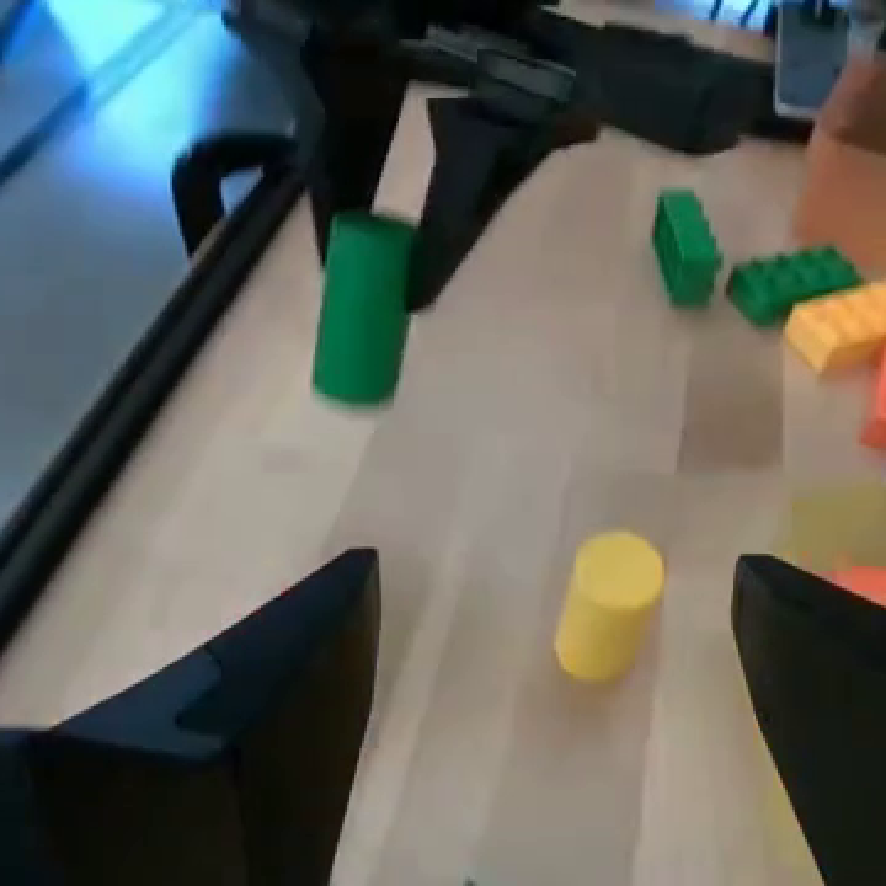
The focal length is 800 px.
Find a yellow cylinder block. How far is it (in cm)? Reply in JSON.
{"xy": [606, 604], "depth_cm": 25.7}
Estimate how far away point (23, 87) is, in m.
2.285
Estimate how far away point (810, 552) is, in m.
0.297
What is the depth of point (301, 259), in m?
0.454
